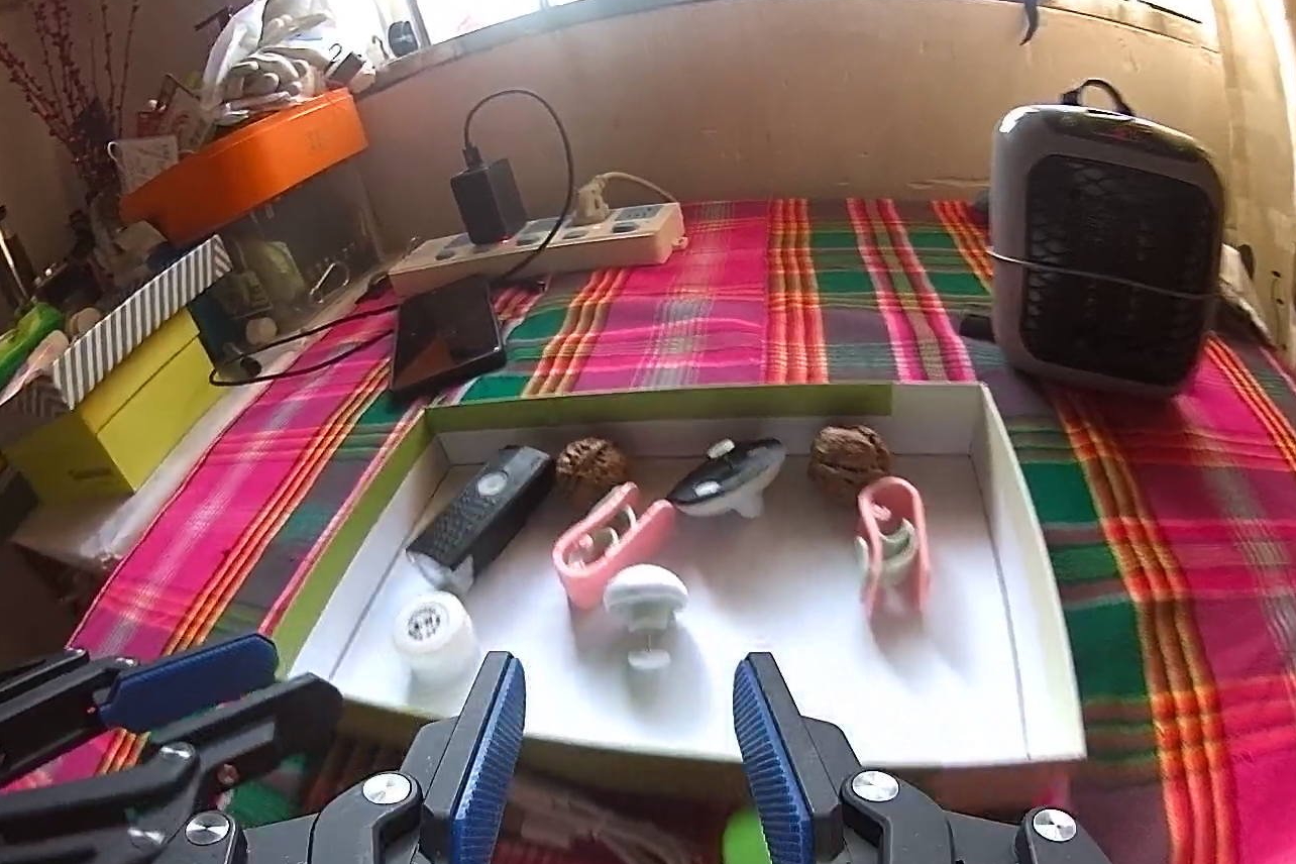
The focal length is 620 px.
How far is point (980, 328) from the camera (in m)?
0.29
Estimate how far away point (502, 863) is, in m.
0.16
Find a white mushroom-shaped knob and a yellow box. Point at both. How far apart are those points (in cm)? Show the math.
White mushroom-shaped knob: pixel (647, 599), depth ≈ 18.8 cm
Yellow box: pixel (103, 448), depth ≈ 36.0 cm
Difference across the image ≈ 42.3 cm
Depth difference = 36.0 − 18.8 = 17.2 cm
Distance = √(difference across the image² + depth difference²) = √(42.3² + 17.2²) = 45.7 cm
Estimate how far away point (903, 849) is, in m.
0.06
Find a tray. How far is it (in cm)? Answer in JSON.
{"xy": [961, 684], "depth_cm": 16.2}
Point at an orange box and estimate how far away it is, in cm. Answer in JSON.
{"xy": [277, 151], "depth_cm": 43.3}
